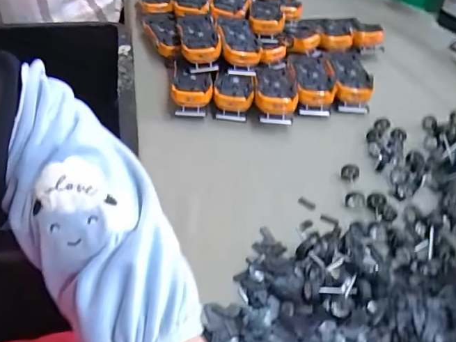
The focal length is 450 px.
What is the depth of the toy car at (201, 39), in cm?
66.6
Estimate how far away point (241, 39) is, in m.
0.646
